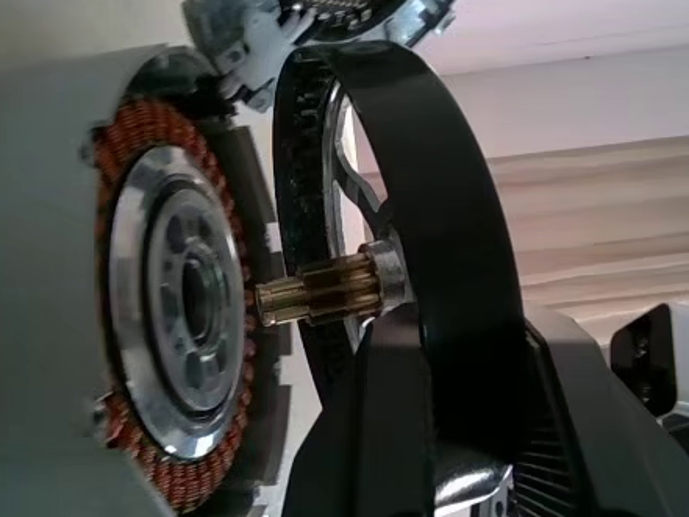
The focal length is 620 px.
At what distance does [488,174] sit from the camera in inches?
3.30

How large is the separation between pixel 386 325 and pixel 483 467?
0.96 inches

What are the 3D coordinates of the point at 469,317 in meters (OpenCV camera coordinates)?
(0.016, 0.008, 0.079)

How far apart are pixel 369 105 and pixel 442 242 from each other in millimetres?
25

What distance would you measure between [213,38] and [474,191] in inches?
2.70

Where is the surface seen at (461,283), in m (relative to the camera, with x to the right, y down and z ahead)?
(0.015, 0.003, 0.079)

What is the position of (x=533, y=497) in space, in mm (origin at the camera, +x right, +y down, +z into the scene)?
(23, 29, 71)

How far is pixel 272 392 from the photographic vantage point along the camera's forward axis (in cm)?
15.8

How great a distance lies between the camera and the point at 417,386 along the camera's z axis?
6.8 cm

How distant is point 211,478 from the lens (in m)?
0.129

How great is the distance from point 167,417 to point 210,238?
0.124 ft

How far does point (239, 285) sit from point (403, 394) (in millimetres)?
84

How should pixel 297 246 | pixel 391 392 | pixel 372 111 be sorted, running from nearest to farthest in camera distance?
pixel 391 392 < pixel 372 111 < pixel 297 246

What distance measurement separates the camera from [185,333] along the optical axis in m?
0.118

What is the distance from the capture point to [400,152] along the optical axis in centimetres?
8.6

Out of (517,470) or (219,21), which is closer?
(517,470)

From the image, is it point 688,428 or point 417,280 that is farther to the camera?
point 688,428

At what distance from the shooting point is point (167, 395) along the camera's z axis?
11.3 centimetres

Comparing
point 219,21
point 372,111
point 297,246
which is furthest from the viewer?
point 297,246

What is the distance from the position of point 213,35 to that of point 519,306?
3.23 inches

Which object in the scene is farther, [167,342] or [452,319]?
[167,342]

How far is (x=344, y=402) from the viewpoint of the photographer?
68 millimetres

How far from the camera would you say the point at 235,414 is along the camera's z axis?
0.141 meters
